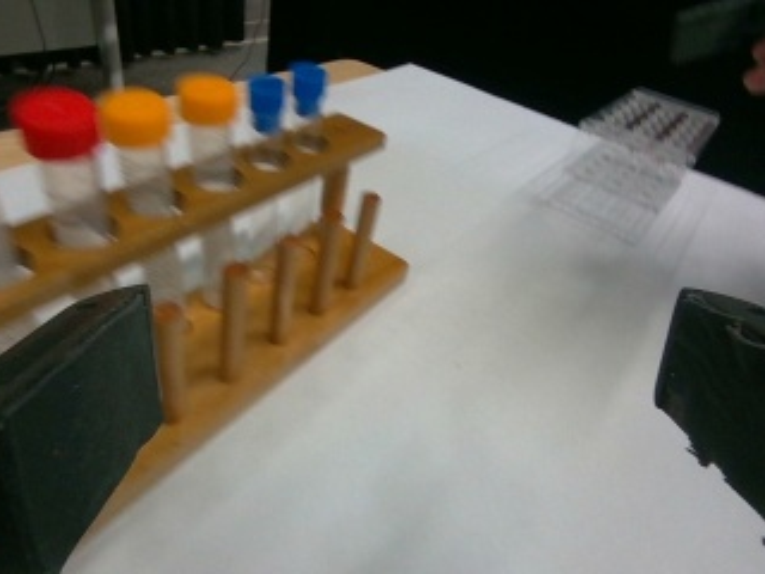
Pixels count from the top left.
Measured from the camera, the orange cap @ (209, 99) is 18 cm away.
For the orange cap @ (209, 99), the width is 2 cm.
